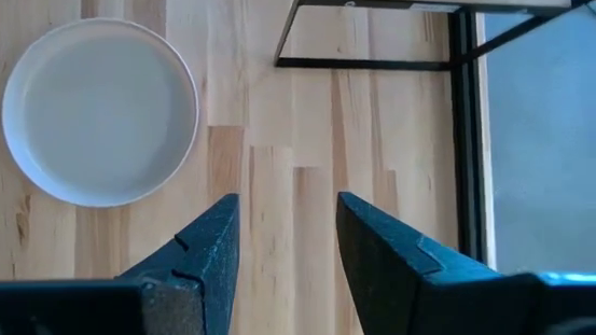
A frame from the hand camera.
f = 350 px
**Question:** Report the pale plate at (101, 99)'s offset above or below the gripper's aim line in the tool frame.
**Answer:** 24 mm down

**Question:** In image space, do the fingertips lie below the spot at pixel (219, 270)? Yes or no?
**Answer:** no

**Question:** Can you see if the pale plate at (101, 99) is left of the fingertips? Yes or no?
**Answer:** yes

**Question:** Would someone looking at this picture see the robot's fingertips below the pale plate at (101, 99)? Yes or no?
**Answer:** yes

